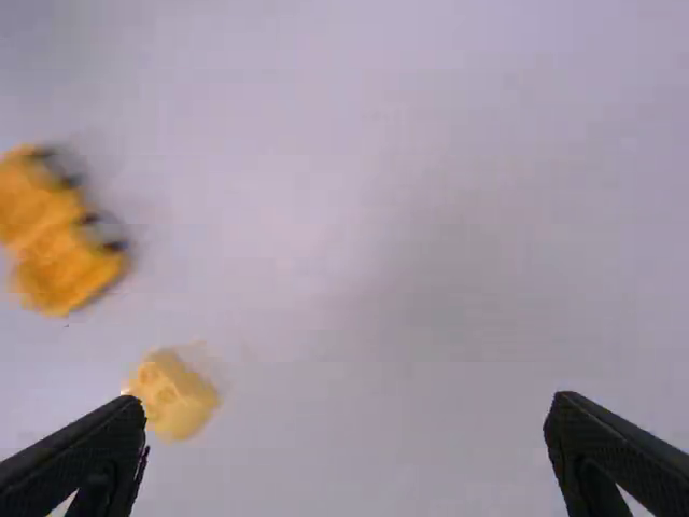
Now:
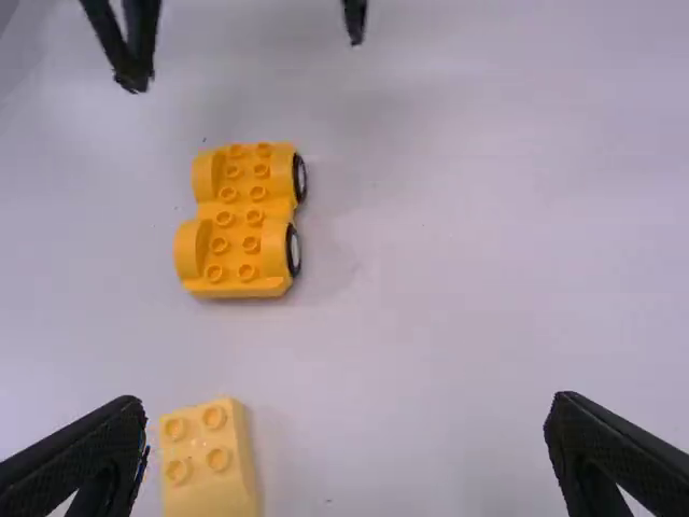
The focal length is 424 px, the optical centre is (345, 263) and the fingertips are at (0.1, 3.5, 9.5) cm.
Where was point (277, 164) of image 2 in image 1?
[31, 169]
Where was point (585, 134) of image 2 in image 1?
out of view
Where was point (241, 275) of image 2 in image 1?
[84, 279]
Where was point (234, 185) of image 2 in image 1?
[16, 217]
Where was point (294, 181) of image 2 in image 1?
[58, 173]
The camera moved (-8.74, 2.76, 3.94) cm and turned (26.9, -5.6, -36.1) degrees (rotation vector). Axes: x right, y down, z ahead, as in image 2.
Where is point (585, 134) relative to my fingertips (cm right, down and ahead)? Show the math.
Match in image 1: out of view, so can't triangulate
Estimated depth ~ 25.5 cm
Right of the camera ~ 14.6 cm
Down from the camera ~ -7.9 cm
From the fingertips = (right, down, depth) - fingertips = (14.6, -7.9, 25.5) - (0.1, 3.5, 9.5) = (14.5, -11.4, 16.0) cm
Would closing now pinch that exact spot? no
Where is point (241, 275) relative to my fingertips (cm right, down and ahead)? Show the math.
Match in image 1: (84, 279)
Lens distortion: small
With the camera's turn undone = (84, 279) rotated by (-26.9, 5.6, 36.1) degrees = (107, 323)
Parallax in x = 107 - 241 = -134 px
Pixels from centre = 107 - 345 = -238 px
Depth = (focal length * move right - pixels from centre * move ahead) / parallax = (424 * (-8.74) - (-238) * 3.94) / (-134) = (-3705.76 - (-937.72)) / (-134) = -2768.04 / (-134) = 20.7 cm
Right of the camera = (x - centre x) * depth / focal length = (241 - 345) * 20.7 / 424 = -5.1 cm
Down from the camera = (y - centre y) * depth / focal length = (275 - 263) * 20.7 / 424 = 0.6 cm
From the fingertips = (right, down, depth) - fingertips = (-5.1, 0.6, 20.7) - (0.1, 3.5, 9.5) = (-5.2, -2.9, 11.2) cm
Would closing now pinch that exact spot? no
